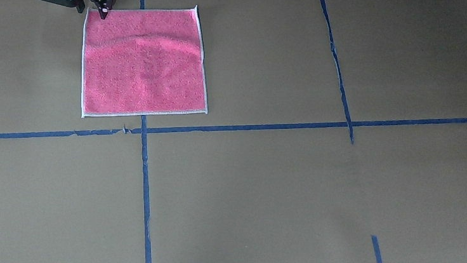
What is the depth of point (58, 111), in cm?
84.2
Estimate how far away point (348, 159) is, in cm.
83.0
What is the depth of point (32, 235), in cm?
75.0
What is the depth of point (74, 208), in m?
0.773
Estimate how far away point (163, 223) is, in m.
0.769
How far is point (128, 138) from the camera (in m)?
0.828
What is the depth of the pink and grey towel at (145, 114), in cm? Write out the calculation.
True span ~ 24.2 cm
Edges: (82, 117), (208, 112)
Apparent span = sqrt((208 - 82)**2 + (117 - 112)**2) = 126 px
Focal length ~ 440 px
Distance from the camera = focal length * true span / apparent span = 440 * 24.2 / 126 = 84.5 cm
